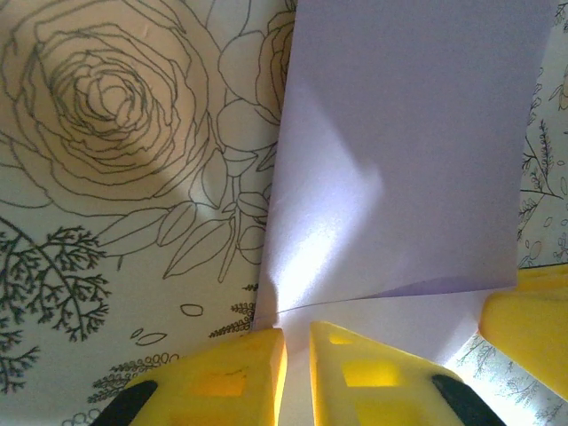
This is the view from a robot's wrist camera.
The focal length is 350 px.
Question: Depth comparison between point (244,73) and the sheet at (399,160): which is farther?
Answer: The sheet at (399,160).

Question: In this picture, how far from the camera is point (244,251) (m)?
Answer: Around 0.082m.

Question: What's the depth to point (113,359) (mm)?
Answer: Around 72mm.

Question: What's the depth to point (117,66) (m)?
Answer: Around 0.060m.

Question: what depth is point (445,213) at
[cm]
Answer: Around 11.4cm.

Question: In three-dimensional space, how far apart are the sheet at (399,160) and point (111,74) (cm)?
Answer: Around 7.4cm.

